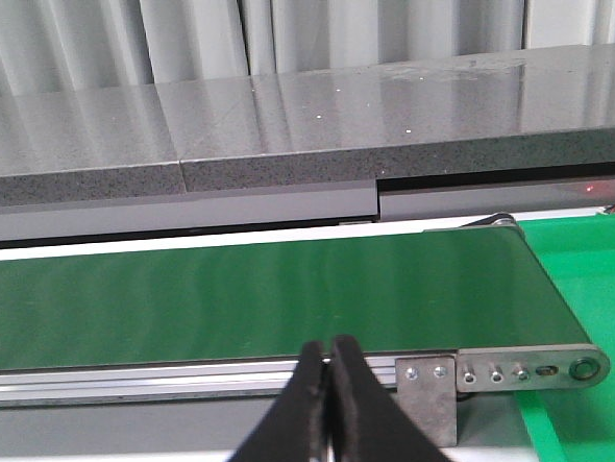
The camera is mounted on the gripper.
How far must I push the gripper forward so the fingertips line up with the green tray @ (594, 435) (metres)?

0.154 m

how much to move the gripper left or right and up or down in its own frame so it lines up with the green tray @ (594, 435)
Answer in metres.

right: 0.159 m, then down: 0.150 m

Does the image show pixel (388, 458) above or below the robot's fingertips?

below

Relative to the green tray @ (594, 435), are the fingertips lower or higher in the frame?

higher

